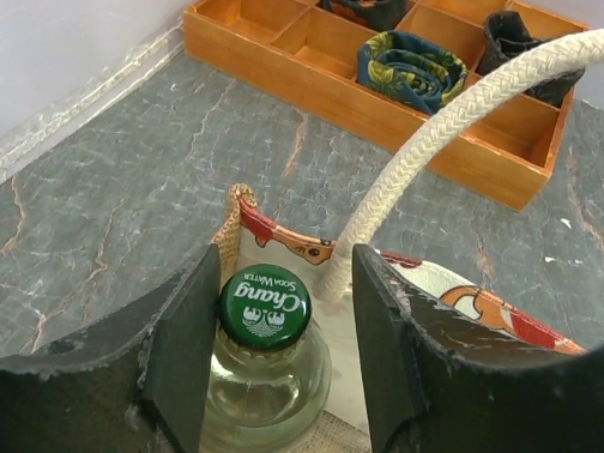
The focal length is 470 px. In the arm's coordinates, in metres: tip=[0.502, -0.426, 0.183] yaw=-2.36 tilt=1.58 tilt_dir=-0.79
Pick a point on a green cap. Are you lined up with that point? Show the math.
Green cap: at (265, 309)
Spot straight below the gripper: (263, 406)
Error right in the picture ~ -0.006 m
Error up in the picture ~ -0.021 m, after correcting for the viewing angle (in raw pixels, the point is above the landing spot)
Picture right, in the arm's axes = (cos(yaw), sin(yaw)) = (cos(-2.36), sin(-2.36)) = (-0.710, -0.704)
Picture up, in the arm's axes = (-sin(yaw), cos(yaw)) = (0.704, -0.710)
Move = error right * picture right + error up * picture up = -0.006 * (-0.710, -0.704) + (-0.021) * (0.704, -0.710) = (-0.011, 0.019) m
Goal = tip + move = (0.502, -0.426) + (-0.011, 0.019) = (0.491, -0.407) m
Length of the move = sqrt((-0.011)**2 + 0.019**2) = 0.022 m
Lined up (within 0.02 m)? 0.022 >= 0.02, so no
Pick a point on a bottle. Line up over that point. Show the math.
Bottle: at (270, 362)
Spot straight below the gripper: (263, 406)
Error right in the picture ~ -0.003 m
Error up in the picture ~ -0.030 m, after correcting for the viewing angle (in raw pixels, the point is above the landing spot)
Picture right, in the arm's axes = (cos(yaw), sin(yaw)) = (cos(-2.36), sin(-2.36)) = (-0.710, -0.704)
Picture up, in the arm's axes = (-sin(yaw), cos(yaw)) = (0.704, -0.710)
Move = error right * picture right + error up * picture up = -0.003 * (-0.710, -0.704) + (-0.030) * (0.704, -0.710) = (-0.019, 0.023) m
Goal = tip + move = (0.502, -0.426) + (-0.019, 0.023) = (0.483, -0.403) m
Length of the move = sqrt((-0.019)**2 + 0.023**2) = 0.030 m
Already lined up (within 0.02 m)? 0.030 >= 0.02, so no
